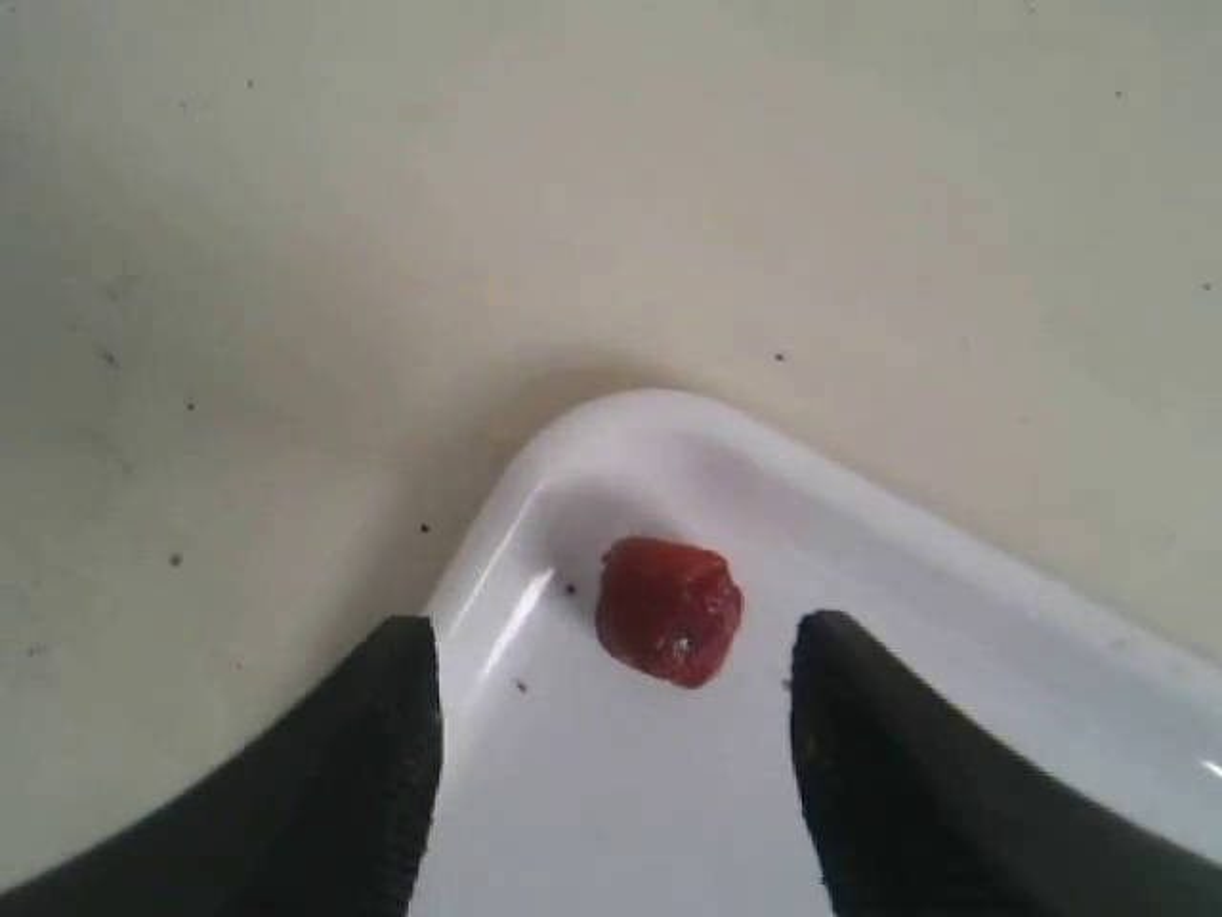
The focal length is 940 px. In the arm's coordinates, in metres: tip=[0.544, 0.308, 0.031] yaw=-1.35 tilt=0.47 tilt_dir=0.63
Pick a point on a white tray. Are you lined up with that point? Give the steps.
White tray: at (608, 791)
Where the gripper would land: (654, 644)
Gap right in the image ~ -0.009 m
Gap up in the image ~ -0.028 m
Image right, in the arm's axes = (cos(yaw), sin(yaw)) = (cos(-1.35), sin(-1.35)) = (0.219, -0.976)
Image up, in the arm's axes = (-sin(yaw), cos(yaw)) = (0.976, 0.219)
Move = gap right * image right + gap up * image up = -0.009 * (0.219, -0.976) + (-0.028) * (0.976, 0.219) = (-0.029, 0.003) m
Target = tip + move = (0.544, 0.308) + (-0.029, 0.003) = (0.515, 0.311) m
Distance to move = sqrt((-0.029)**2 + 0.003**2) = 0.029 m
Lined up (within 0.02 m)? 0.029 >= 0.02, so no
